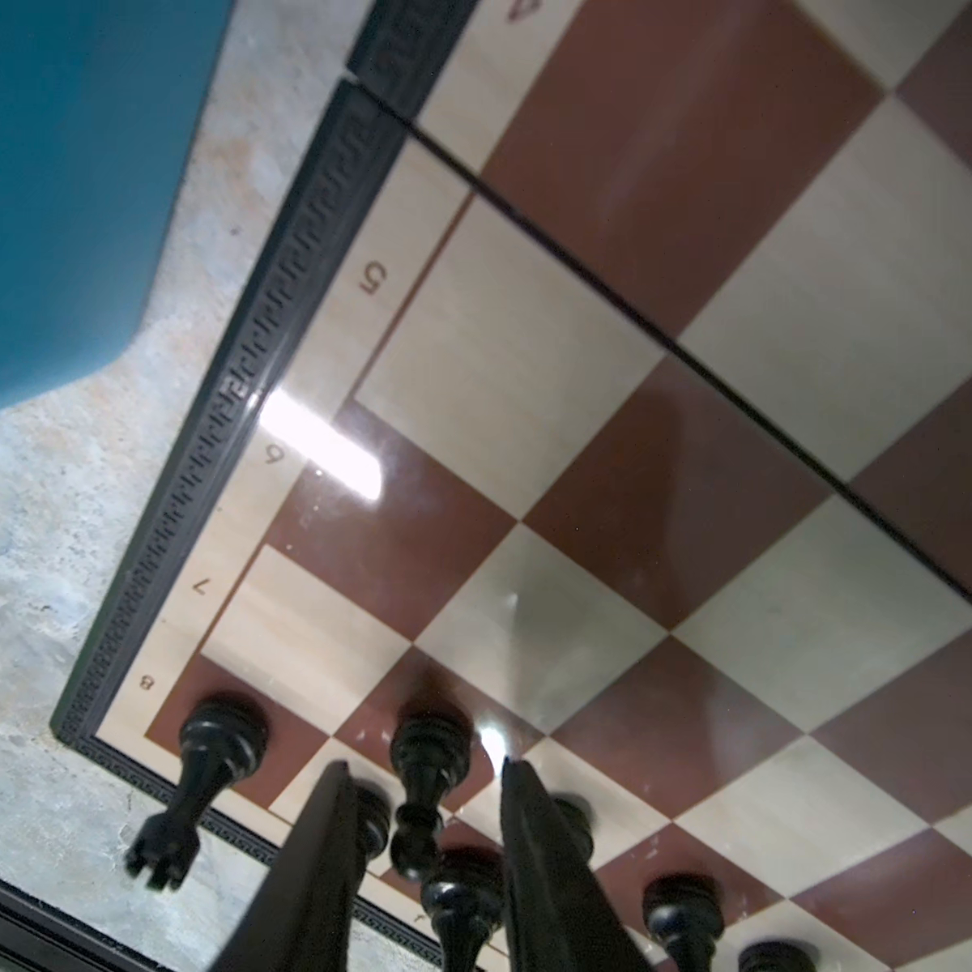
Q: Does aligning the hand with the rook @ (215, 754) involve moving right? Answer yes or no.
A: no
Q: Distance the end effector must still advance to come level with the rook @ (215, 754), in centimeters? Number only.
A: 1.2
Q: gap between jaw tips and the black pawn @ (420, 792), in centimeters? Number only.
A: 0.6
